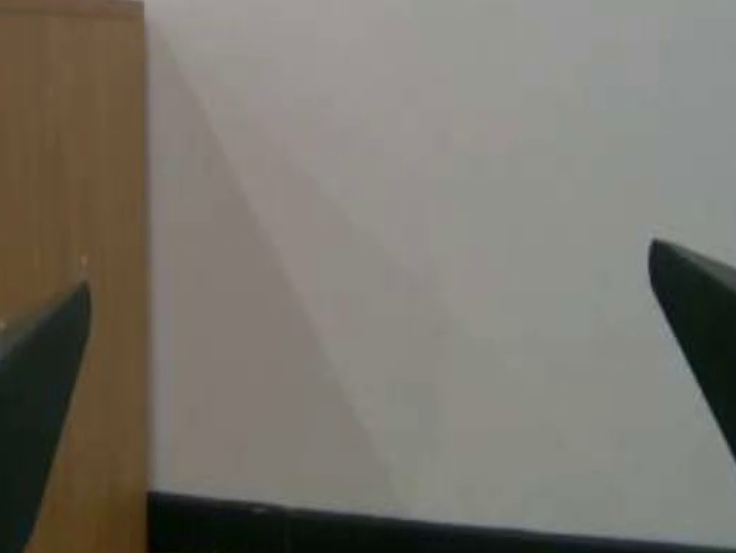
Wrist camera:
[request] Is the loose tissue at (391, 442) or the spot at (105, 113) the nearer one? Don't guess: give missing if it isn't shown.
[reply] missing
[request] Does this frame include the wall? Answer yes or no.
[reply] Yes.
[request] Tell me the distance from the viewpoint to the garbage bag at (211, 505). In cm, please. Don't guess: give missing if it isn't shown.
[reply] missing
